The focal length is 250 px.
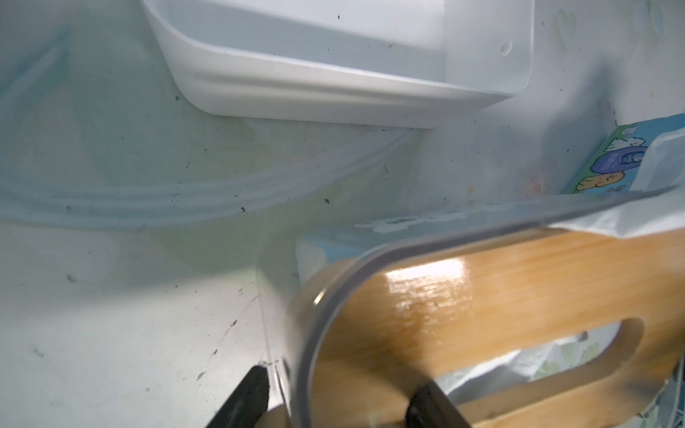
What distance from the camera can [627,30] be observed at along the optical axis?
310 millimetres

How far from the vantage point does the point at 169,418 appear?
126mm

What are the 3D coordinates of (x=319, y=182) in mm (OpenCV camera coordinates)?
(-15, -18, 157)

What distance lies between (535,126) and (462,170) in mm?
105

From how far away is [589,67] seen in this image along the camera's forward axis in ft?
0.921

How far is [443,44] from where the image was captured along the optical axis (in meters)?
0.192

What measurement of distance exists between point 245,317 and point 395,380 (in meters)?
0.104

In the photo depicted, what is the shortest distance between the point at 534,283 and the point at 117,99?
0.181m

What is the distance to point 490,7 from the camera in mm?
160

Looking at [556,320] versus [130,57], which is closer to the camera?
[556,320]

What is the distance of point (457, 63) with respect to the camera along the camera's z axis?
18.4 cm

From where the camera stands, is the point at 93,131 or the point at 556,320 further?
the point at 93,131

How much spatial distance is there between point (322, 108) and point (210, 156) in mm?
64

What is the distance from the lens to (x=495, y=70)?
0.159 metres

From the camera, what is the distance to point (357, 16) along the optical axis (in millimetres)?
162

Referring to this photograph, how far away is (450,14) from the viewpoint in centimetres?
18.6

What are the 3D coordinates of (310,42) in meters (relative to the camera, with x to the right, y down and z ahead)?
(-0.019, -0.094, 0.150)

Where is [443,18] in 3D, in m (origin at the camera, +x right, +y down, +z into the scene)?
(0.074, -0.133, 0.191)

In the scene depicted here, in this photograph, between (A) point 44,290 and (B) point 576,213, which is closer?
(B) point 576,213

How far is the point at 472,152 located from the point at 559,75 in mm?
142

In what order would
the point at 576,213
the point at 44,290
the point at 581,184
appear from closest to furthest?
the point at 576,213 < the point at 44,290 < the point at 581,184

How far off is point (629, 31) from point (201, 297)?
50.9 cm

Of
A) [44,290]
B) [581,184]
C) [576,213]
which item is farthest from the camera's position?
[581,184]
